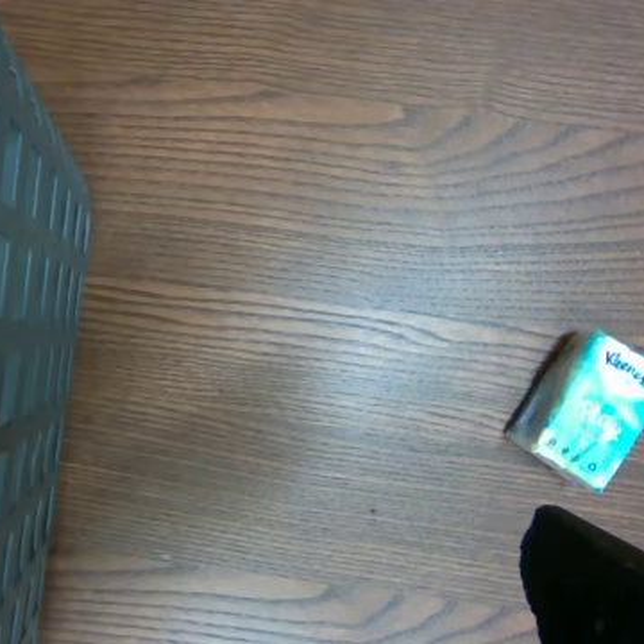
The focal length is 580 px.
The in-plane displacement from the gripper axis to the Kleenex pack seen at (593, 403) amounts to 184 millimetres right and 100 millimetres down.
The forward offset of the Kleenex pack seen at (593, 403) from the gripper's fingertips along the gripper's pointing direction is 186 millimetres.
